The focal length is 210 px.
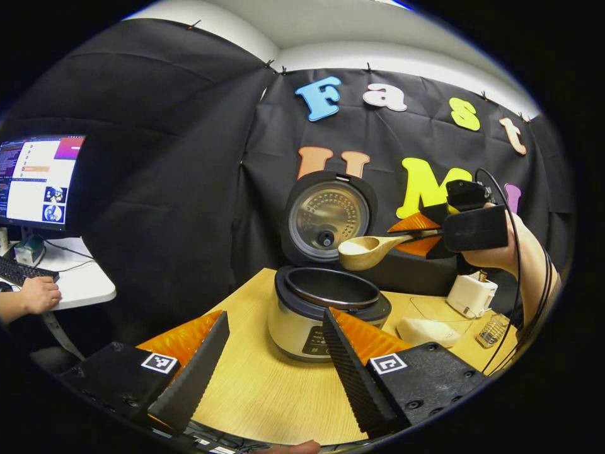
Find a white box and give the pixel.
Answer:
(471, 294)

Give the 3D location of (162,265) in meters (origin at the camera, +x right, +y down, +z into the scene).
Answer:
(-0.544, 0.173, 0.627)

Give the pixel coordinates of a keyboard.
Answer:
(12, 270)

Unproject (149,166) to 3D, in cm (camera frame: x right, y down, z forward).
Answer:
(-53.8, -25.3, 52.9)

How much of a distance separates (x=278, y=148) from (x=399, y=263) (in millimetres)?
747

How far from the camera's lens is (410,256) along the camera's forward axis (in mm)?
687

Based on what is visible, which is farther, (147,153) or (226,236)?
(226,236)

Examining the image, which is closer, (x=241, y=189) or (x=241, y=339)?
(x=241, y=339)

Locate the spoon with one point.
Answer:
(368, 250)

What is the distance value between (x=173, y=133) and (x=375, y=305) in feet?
2.838

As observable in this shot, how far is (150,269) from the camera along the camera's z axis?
0.590 metres

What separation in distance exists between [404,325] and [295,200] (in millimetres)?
416

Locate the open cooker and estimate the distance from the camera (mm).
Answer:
[317, 313], 247 mm

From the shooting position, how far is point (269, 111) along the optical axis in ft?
2.808

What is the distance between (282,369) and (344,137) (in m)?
0.913

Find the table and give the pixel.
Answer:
(258, 384)

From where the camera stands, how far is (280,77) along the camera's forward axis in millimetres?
868

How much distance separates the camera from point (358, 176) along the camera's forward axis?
2.484ft

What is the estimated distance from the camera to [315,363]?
272 millimetres

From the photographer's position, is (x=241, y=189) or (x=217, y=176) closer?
(x=217, y=176)

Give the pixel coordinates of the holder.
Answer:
[492, 330]

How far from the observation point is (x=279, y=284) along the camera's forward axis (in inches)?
12.75

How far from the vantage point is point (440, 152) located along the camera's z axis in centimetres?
63.4
